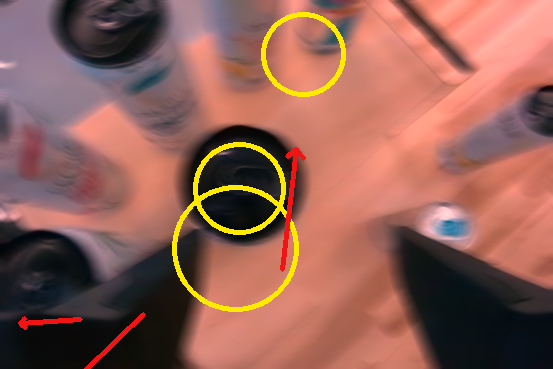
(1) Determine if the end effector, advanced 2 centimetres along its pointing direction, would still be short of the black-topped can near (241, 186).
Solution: Yes
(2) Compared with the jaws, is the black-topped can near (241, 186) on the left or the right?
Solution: left
